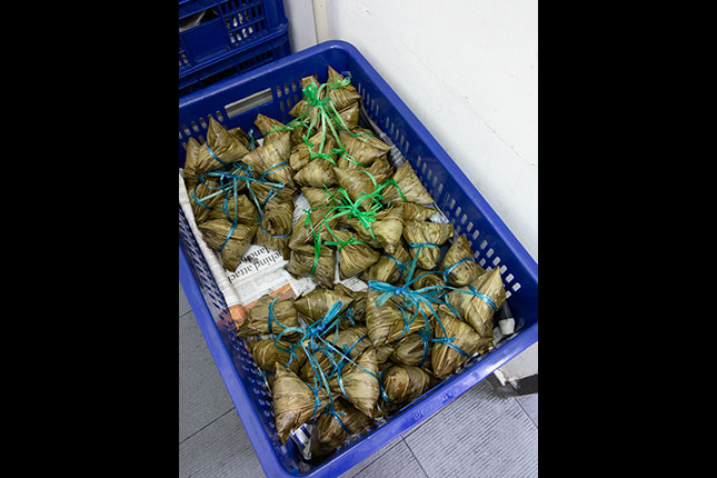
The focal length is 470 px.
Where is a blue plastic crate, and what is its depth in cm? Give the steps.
Location: (236, 62)
Endpoints: (179, 87), (288, 40)
Size in pixels = sqrt((288 - 179)^2 + (87 - 40)^2) = 119 px
Real size: about 28.0 cm
Distance from the camera = focal length * real size / size in pixels = 470 * 28.0 / 119 = 110.6 cm
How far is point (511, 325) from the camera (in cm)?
90.1
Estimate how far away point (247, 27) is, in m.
1.08
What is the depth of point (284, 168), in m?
1.04
